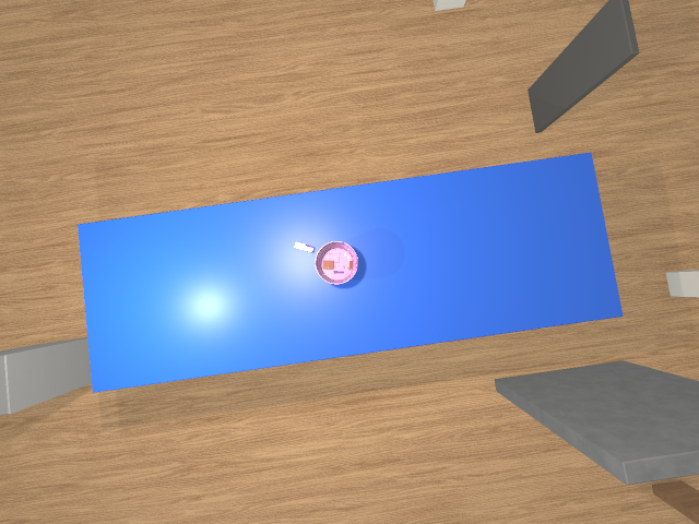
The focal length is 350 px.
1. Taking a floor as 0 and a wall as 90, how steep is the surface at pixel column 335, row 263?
~0 deg
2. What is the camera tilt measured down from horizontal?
~86 deg
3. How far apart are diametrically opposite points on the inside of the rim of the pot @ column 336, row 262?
~14 cm
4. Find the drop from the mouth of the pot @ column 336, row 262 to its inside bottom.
~8 cm
